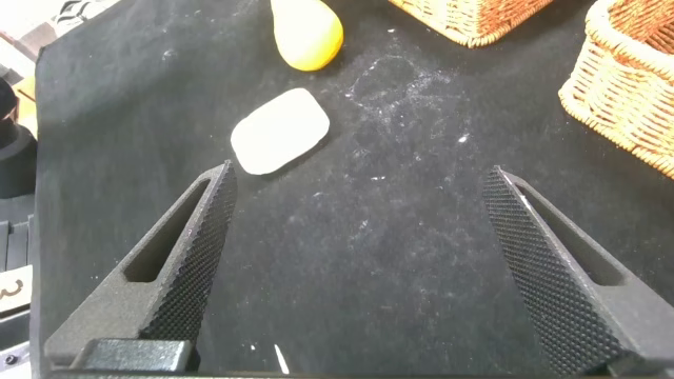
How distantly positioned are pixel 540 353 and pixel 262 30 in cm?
43.2

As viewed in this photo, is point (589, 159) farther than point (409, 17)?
No

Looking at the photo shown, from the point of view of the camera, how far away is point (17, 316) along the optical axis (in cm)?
35.5

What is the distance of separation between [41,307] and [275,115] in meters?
0.28

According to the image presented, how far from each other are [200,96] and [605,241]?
400mm

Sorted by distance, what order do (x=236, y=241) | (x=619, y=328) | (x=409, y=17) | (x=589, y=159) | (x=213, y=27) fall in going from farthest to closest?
(x=213, y=27), (x=409, y=17), (x=236, y=241), (x=589, y=159), (x=619, y=328)

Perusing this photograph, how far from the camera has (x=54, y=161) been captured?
1.383 feet

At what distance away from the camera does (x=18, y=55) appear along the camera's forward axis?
1.97 m

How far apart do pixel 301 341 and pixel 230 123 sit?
0.23 m

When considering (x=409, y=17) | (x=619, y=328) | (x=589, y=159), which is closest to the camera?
(x=619, y=328)

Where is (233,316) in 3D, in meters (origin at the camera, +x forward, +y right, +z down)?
(0.252, -0.075, 0.091)

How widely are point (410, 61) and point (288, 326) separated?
25.9 cm

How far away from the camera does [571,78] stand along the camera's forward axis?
245 millimetres

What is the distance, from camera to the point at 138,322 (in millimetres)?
71

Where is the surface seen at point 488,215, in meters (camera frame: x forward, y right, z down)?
(0.234, 0.105, 0.015)

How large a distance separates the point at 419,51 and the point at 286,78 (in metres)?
0.14

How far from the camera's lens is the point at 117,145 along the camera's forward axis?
398 millimetres

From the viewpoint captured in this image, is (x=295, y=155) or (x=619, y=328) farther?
(x=295, y=155)

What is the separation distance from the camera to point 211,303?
0.861ft

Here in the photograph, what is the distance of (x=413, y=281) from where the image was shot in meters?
0.23

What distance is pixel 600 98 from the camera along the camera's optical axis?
0.23 meters

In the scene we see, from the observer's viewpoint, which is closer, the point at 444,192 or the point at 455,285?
the point at 455,285

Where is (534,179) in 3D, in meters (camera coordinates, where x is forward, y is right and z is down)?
(0.237, 0.139, -0.009)
